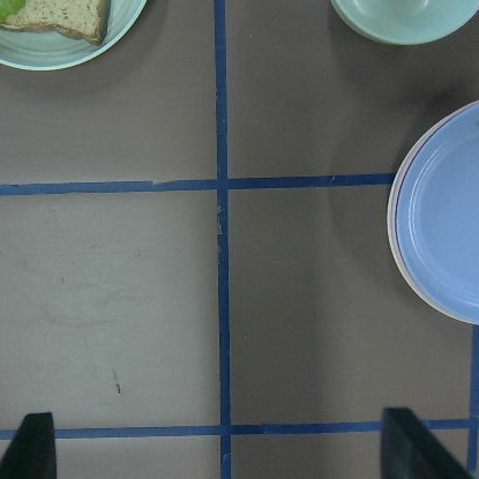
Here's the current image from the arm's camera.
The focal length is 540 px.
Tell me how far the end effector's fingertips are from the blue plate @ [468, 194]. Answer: 16.6 inches
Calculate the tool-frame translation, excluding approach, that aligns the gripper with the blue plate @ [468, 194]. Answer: right by 9.9 inches; up by 2.1 inches
